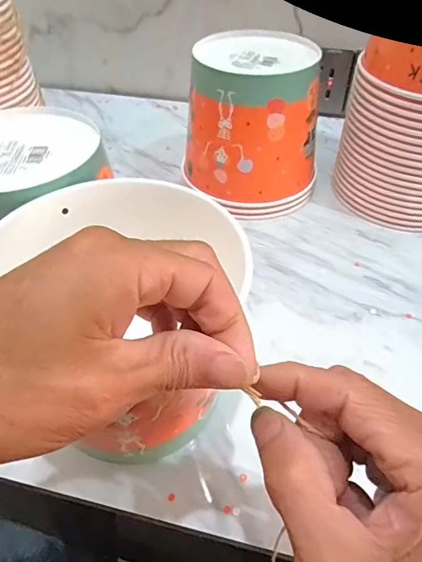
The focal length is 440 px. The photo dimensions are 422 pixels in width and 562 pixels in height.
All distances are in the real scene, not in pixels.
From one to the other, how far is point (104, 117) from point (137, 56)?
0.113 m

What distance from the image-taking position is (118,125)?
0.651m

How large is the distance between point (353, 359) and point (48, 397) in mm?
289

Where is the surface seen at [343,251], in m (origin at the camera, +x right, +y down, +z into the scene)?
(0.140, -0.031, 0.461)

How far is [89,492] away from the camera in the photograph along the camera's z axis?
0.290m

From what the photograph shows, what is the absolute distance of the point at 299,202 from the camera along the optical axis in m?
0.516

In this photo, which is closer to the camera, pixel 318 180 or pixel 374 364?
pixel 374 364

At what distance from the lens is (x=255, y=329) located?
39.1 cm

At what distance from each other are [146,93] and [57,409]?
69.1 cm

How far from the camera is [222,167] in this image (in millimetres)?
467

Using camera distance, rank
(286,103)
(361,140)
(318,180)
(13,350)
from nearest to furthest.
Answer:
(13,350) < (286,103) < (361,140) < (318,180)

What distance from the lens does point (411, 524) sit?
0.485ft

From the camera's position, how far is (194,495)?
0.293 m

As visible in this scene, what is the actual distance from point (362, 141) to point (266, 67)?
0.133m

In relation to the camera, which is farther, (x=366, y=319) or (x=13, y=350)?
(x=366, y=319)

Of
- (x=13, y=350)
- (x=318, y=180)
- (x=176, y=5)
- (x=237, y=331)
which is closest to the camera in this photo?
(x=13, y=350)

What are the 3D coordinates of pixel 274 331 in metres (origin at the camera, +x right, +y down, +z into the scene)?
(0.057, 0.045, 0.390)

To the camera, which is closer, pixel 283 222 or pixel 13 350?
pixel 13 350

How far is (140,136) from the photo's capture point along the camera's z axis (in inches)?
24.78

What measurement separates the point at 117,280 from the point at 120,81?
0.673 meters

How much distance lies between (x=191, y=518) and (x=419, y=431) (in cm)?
18.5

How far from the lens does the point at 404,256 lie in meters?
0.449

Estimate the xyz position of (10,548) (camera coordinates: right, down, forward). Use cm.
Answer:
(-17.9, 23.9, 39.1)
